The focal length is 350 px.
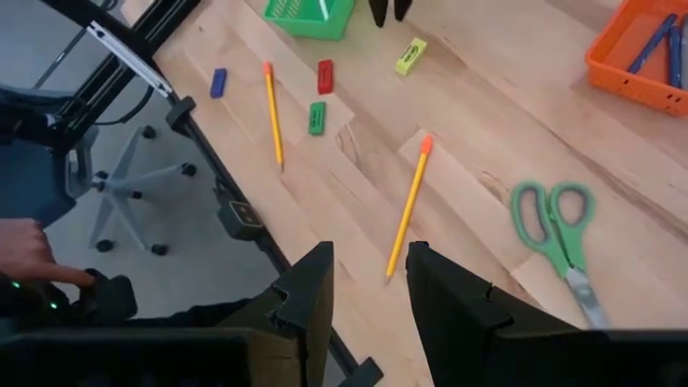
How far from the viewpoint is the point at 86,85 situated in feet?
2.26

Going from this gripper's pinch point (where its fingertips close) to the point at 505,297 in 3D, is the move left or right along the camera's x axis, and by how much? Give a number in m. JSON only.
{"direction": "right", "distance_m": 0.023}

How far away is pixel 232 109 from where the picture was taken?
555mm

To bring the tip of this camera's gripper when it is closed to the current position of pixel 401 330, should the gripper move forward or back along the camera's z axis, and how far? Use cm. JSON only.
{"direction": "forward", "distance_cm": 28.1}

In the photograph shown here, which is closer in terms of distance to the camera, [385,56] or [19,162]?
[385,56]

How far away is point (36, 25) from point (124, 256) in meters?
2.18

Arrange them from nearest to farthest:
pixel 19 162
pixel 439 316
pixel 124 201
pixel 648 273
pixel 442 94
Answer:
pixel 439 316 → pixel 648 273 → pixel 442 94 → pixel 19 162 → pixel 124 201

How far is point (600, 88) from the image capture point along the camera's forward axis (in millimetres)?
366

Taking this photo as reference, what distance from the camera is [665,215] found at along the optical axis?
0.32 meters

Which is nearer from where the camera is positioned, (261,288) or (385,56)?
(385,56)

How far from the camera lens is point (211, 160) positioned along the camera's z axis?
55.0 centimetres

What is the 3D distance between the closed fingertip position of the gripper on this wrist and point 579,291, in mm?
319

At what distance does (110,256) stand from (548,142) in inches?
79.55

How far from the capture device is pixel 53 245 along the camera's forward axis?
197.5cm

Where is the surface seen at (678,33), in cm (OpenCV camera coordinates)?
(33.6, -16.2, 34.5)

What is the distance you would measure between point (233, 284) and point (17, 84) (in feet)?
8.17

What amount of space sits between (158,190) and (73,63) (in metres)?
1.35

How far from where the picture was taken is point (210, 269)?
4.991ft

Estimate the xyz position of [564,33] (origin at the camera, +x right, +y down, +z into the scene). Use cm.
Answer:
(25.4, -18.4, 39.2)

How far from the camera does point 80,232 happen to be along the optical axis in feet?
6.25

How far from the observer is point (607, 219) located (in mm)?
340

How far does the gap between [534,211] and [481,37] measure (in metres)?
0.22

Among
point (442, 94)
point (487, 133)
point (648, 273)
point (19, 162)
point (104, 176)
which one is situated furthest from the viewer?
point (104, 176)

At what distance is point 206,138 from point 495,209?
1.444ft

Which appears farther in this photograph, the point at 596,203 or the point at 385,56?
the point at 385,56

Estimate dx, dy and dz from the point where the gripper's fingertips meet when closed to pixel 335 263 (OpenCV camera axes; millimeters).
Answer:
(-17, 66, 327)

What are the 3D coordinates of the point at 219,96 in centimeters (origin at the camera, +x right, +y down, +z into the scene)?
(-19.9, -16.4, 57.0)
